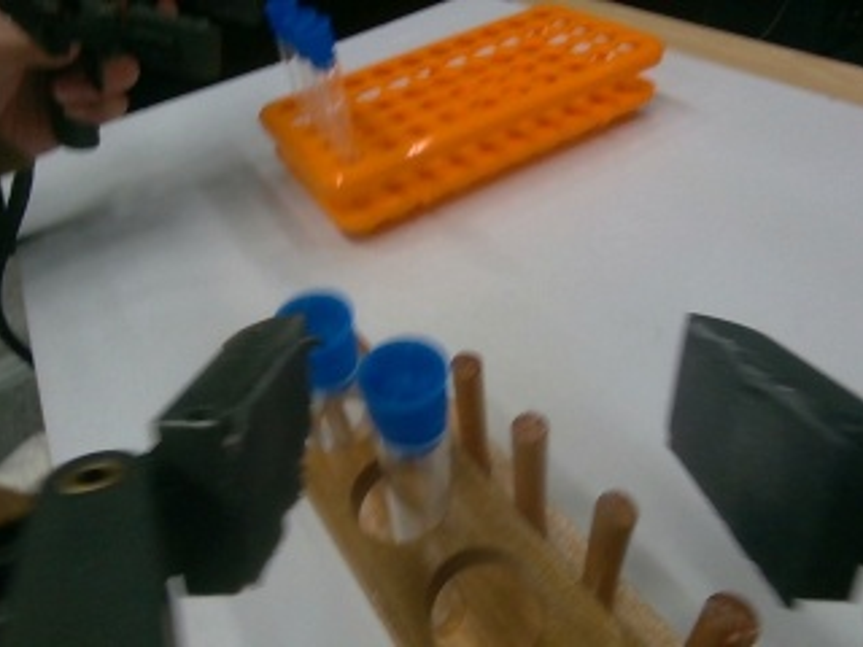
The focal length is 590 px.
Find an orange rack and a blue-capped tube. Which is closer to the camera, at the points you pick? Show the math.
Orange rack: pixel (470, 103), depth: about 34.9 cm
Blue-capped tube: pixel (403, 370), depth: about 10.5 cm
Depths: 10.5 < 34.9
Closer: blue-capped tube
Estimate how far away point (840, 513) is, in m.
0.07
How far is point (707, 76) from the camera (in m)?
0.43
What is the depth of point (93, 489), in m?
0.06
